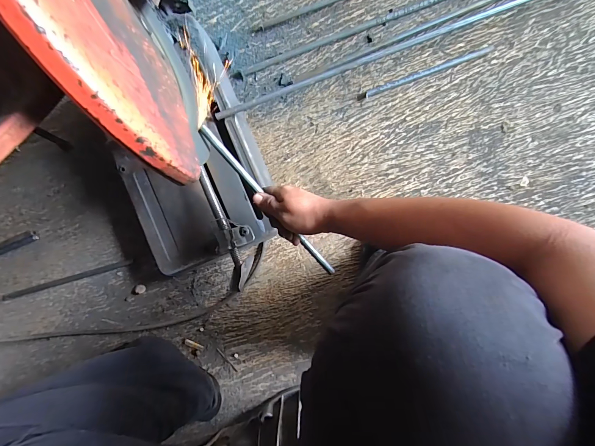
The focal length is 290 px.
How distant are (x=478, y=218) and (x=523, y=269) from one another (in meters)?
0.053

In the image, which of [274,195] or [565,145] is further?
[565,145]

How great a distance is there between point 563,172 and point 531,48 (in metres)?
0.246

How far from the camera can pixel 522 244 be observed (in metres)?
0.227

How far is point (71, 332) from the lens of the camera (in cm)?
63.3

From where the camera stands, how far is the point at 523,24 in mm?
556

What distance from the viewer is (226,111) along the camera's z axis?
52.7cm

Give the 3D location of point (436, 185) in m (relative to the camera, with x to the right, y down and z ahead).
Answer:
(0.277, -0.075, 0.577)

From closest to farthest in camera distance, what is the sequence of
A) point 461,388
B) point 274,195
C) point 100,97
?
1. point 461,388
2. point 100,97
3. point 274,195

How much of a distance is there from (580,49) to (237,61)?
0.664 metres

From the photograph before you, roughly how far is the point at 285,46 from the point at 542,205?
59.5cm

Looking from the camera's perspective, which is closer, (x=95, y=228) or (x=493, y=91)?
(x=493, y=91)

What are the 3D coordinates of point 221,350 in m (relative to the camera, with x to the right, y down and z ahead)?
(-0.161, 0.269, 0.610)

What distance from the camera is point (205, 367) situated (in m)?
0.613

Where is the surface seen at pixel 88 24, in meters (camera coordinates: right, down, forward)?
(-0.138, -0.132, 0.191)

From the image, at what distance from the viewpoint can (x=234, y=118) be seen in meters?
0.536

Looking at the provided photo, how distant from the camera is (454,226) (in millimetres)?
268

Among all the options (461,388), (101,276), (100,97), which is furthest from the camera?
(101,276)

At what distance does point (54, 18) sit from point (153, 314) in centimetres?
57.6

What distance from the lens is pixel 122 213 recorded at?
1.978ft

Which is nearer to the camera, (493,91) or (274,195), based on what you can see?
(274,195)

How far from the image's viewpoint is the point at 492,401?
13.7cm

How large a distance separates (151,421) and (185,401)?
0.076 meters
